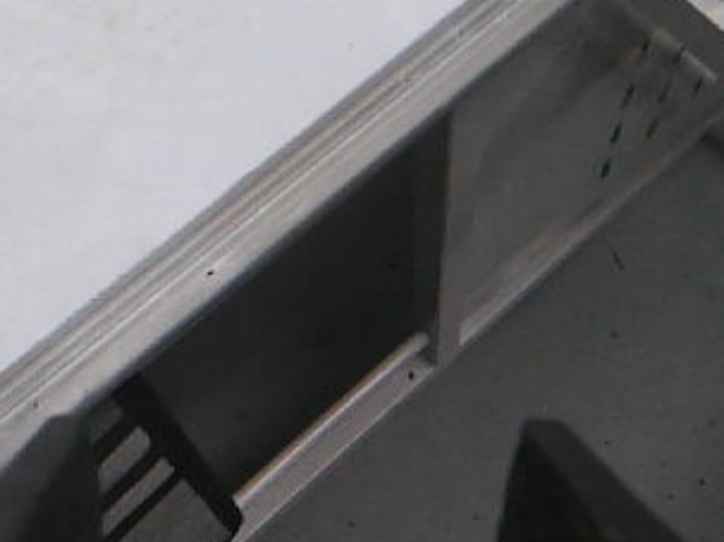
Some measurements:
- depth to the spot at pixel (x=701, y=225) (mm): 1170
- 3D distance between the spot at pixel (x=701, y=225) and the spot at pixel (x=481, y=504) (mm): 351
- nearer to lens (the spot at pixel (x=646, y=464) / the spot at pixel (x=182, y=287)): spot at pixel (x=182, y=287)
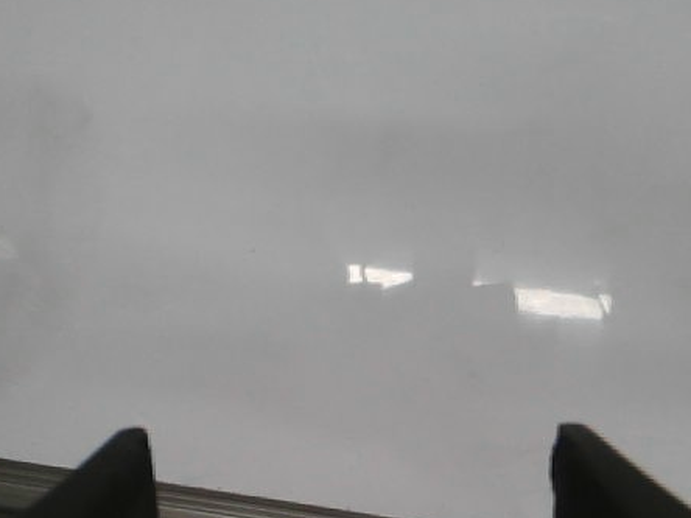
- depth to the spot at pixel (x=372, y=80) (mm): 274
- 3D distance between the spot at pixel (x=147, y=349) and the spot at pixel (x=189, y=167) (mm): 70
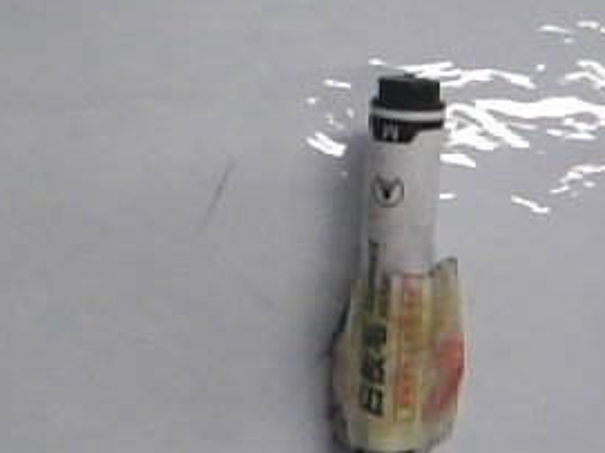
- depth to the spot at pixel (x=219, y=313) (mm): 246
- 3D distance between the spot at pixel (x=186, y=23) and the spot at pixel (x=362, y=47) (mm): 37
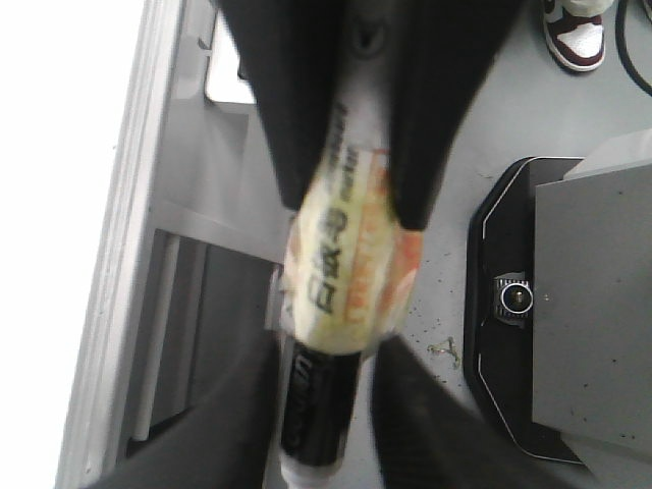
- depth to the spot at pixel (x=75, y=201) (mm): 230
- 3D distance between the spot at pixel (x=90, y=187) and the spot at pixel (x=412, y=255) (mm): 185
